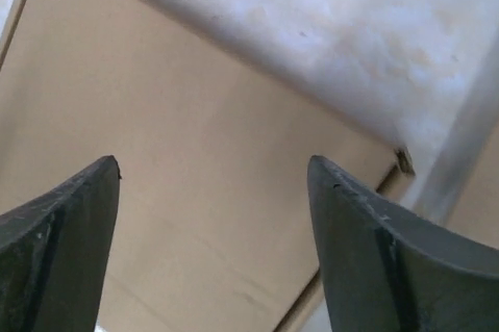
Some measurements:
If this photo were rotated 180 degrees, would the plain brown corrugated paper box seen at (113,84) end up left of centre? no
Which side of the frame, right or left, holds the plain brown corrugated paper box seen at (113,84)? left
